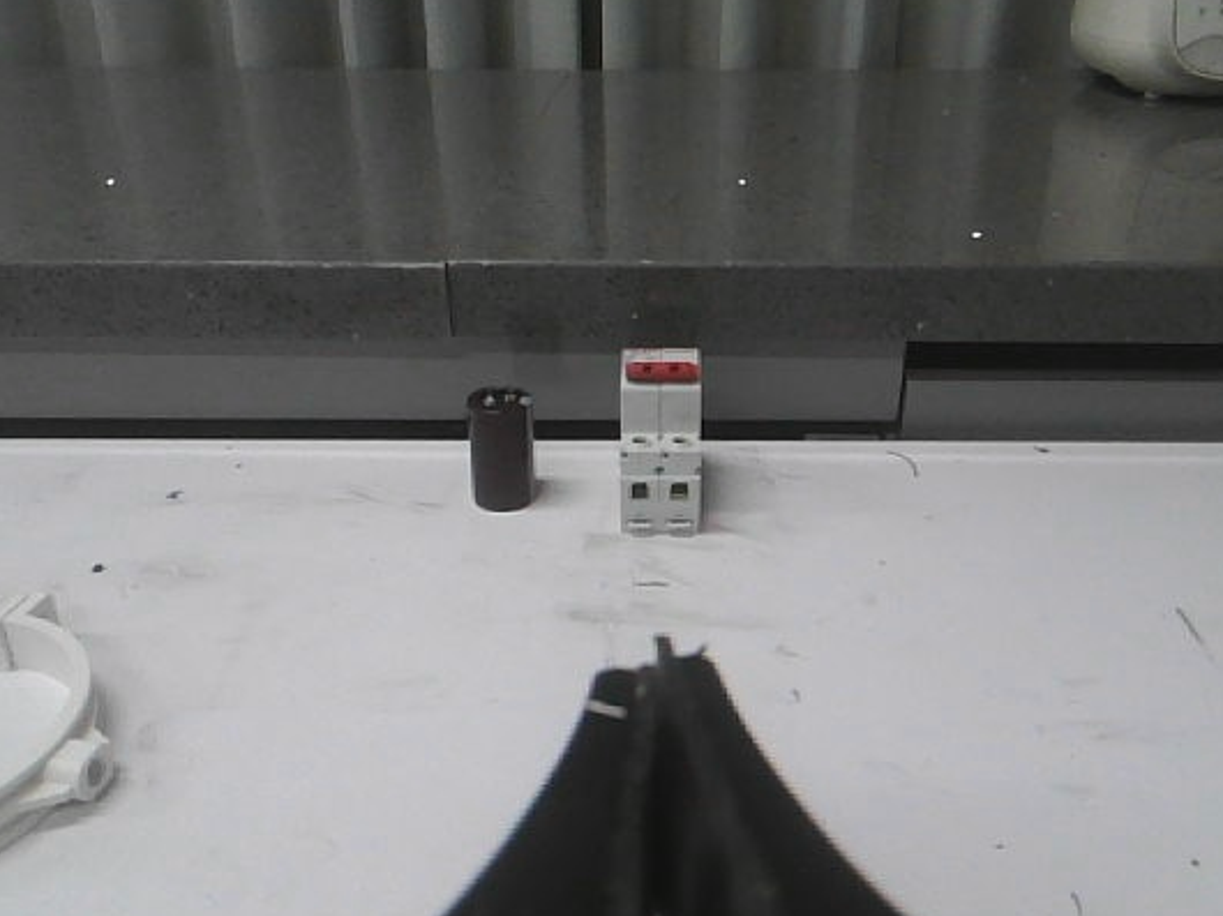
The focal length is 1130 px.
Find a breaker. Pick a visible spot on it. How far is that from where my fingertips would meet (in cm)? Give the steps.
Where the fingertips would meet: pixel (668, 751), depth ≈ 11.7 cm
Breaker: pixel (663, 374), depth ≈ 49.3 cm
Forward = object depth - fingertip depth = 49.3 - 11.7 = 37.6 cm
Right of the fingertips ≈ 0.8 cm
Down from the fingertips ≈ -6.0 cm
Straight-line distance = sqrt(forward^2 + right^2 + down^2) = sqrt(37.6^2 + 0.8^2 + (-6.0)^2) = 38.1 cm
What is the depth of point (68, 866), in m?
0.340
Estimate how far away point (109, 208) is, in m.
0.636
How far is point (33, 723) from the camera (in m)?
0.399
